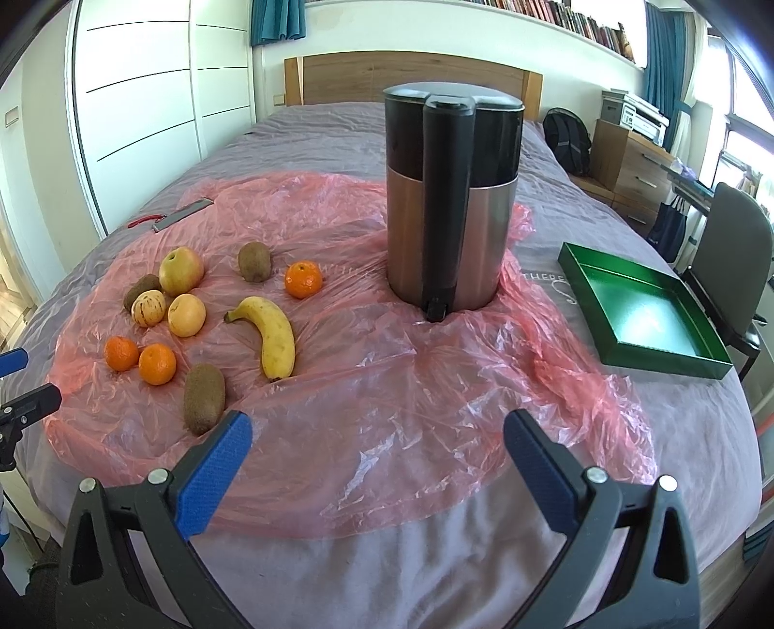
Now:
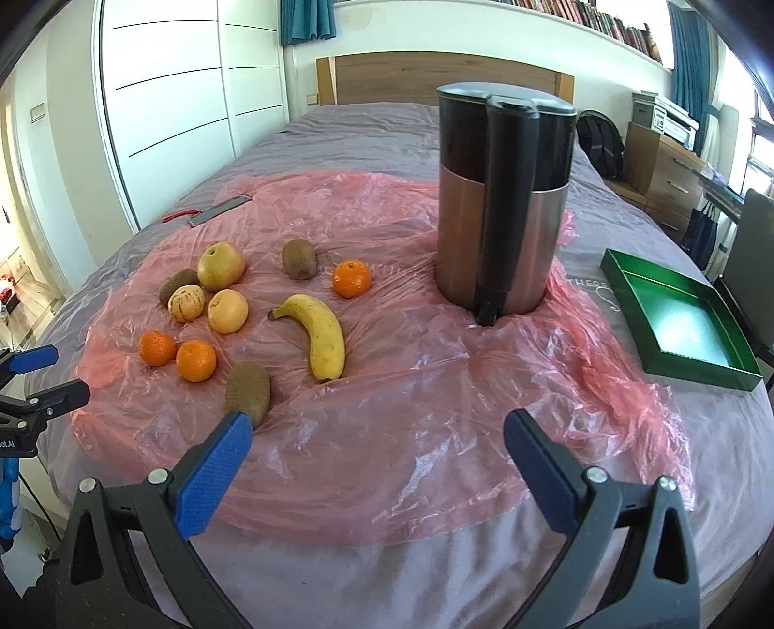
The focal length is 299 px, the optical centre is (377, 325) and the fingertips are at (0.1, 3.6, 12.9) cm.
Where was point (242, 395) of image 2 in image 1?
[197, 396]
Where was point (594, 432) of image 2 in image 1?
[544, 425]
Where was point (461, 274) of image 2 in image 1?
[408, 271]
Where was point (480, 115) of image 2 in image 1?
[420, 115]
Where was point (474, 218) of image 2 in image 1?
[417, 217]
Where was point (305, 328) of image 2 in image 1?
[258, 329]
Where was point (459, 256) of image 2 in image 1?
[406, 254]
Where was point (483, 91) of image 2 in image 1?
[424, 91]
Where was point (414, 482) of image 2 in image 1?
[359, 476]
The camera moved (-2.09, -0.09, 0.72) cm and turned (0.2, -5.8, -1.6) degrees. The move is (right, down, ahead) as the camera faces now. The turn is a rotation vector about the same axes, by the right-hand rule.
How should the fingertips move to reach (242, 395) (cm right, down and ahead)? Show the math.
In image 1: (197, 396)
Lens distortion: too large to triangulate
Depth by eye ≈ 23.1 cm
Right of the camera ≈ -11.6 cm
Down from the camera ≈ 6.0 cm
Offset = (right, down, depth) − fingertips = (-11.6, 6.0, 23.1) − (0.1, 3.6, 12.9) = (-11.7, 2.4, 10.2) cm
Is that point where the fingertips would close? no
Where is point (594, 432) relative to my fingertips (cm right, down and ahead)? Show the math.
In image 1: (544, 425)
Lens distortion: too large to triangulate
Depth by eye ≈ 17.4 cm
Right of the camera ≈ 16.7 cm
Down from the camera ≈ 8.3 cm
Offset = (right, down, depth) − fingertips = (16.7, 8.3, 17.4) − (0.1, 3.6, 12.9) = (16.6, 4.7, 4.5) cm
Is that point where the fingertips would close? no
